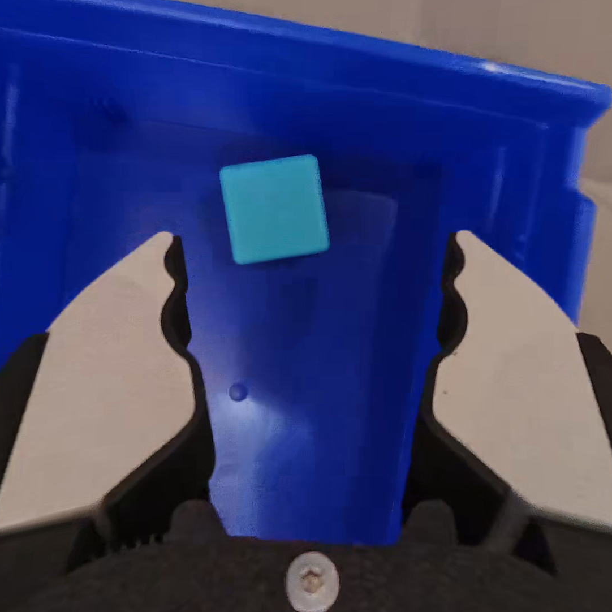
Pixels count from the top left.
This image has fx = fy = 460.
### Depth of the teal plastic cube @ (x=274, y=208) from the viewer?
188 mm

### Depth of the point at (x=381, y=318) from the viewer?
241 mm

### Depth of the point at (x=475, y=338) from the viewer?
87 mm

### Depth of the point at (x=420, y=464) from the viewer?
77 mm

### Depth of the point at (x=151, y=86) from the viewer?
174 mm

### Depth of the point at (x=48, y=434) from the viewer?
72 mm

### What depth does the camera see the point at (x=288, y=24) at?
124 mm

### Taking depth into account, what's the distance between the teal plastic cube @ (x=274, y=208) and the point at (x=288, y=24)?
76 mm

